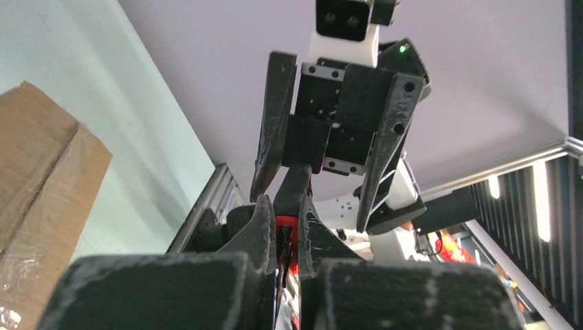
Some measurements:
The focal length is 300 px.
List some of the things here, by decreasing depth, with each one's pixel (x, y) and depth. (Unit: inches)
1. fluorescent light: [542, 199]; 117.3 in
2. brown cardboard box: [53, 168]; 9.2 in

